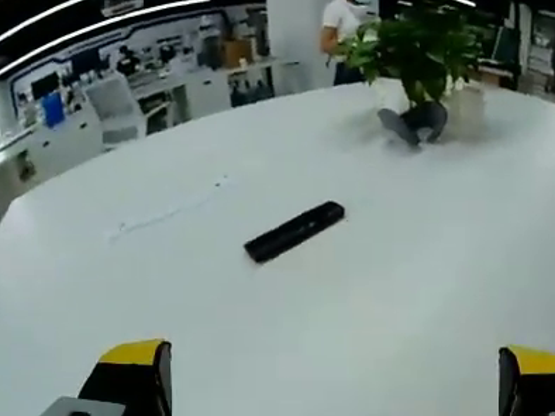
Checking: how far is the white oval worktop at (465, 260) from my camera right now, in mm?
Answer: 302 millimeters
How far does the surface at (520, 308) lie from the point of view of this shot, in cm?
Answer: 22.4 centimeters
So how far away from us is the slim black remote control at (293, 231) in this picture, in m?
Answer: 0.390 meters
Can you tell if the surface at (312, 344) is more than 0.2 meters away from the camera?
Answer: yes
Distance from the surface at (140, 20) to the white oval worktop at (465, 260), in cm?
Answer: 560.2 centimeters
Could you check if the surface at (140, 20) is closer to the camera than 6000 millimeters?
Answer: yes
